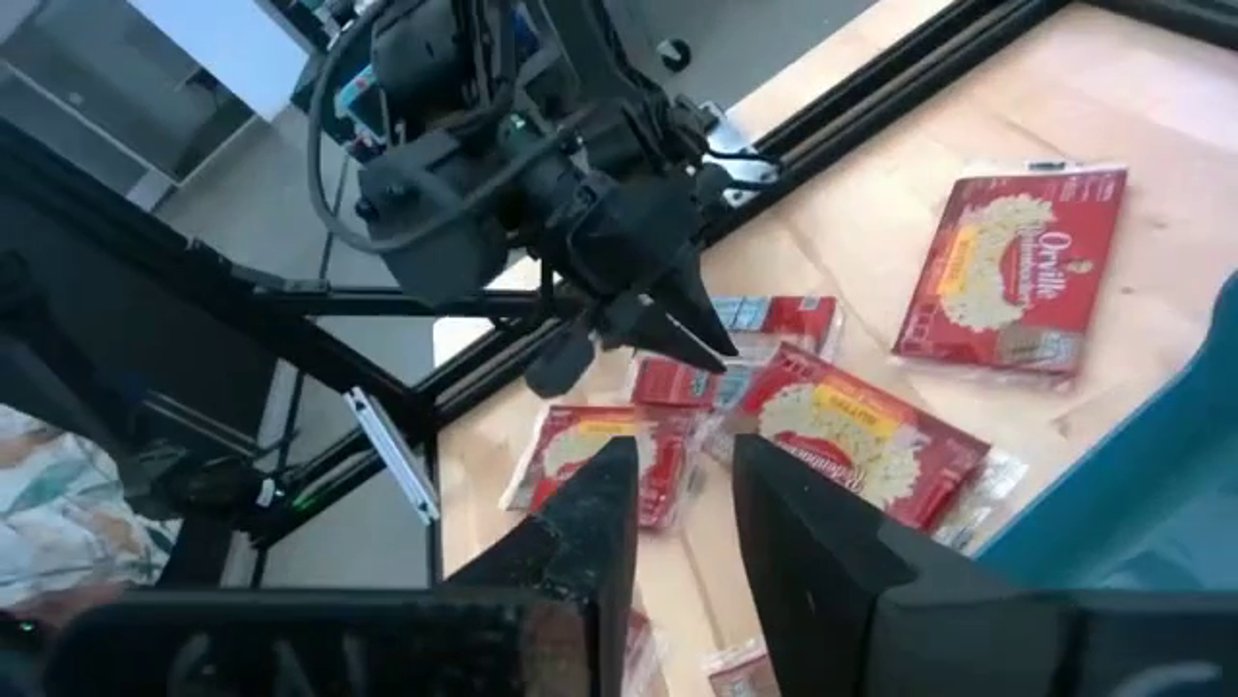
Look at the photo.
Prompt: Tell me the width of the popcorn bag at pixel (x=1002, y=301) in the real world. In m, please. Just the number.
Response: 0.104

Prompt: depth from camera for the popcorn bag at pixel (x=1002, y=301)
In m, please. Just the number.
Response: 0.400

